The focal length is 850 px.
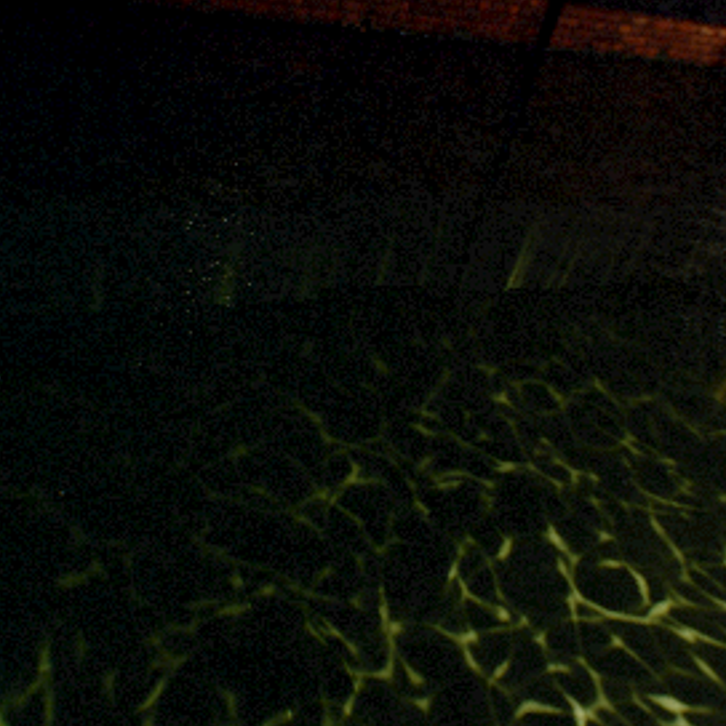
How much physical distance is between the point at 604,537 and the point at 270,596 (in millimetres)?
3682

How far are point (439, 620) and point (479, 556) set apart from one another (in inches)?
32.6

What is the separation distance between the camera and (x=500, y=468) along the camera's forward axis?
9.26 m

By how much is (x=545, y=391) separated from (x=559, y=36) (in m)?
4.05

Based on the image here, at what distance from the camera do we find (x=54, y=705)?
21.0ft

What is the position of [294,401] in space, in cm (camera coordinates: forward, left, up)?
(882, 71, -36)

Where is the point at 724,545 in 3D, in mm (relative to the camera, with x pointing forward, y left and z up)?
(9404, -3820, -1882)

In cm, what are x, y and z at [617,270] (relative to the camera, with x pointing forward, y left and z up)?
(1130, -335, 127)

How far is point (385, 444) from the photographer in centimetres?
898

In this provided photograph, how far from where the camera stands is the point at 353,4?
726cm

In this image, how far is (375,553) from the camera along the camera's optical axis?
809cm

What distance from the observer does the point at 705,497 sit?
32.7ft

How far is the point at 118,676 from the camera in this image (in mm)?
6686

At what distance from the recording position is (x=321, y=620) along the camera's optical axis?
293 inches

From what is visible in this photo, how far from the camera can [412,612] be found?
786 centimetres
